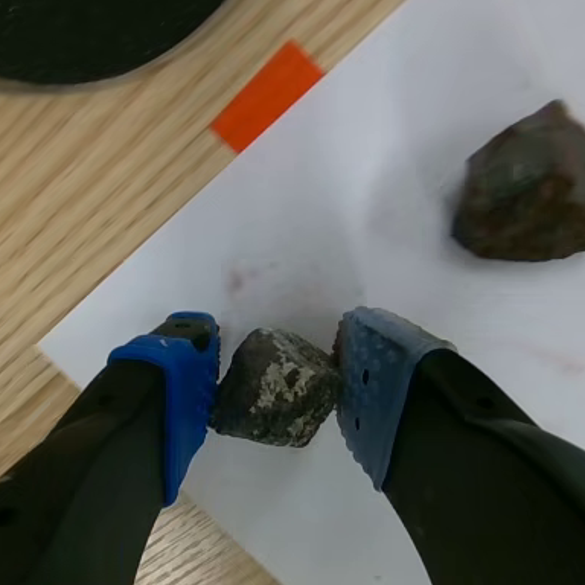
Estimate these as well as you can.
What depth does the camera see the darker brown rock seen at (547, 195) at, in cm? I'd estimate 8.6 cm.
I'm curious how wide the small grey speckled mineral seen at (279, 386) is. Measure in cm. About 2.3 cm, judging by the image.
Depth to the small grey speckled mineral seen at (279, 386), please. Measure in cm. Approximately 11.3 cm.
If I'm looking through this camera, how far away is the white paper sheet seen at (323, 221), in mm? 111 mm.
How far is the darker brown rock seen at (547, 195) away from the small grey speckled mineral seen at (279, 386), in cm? ~5.4 cm
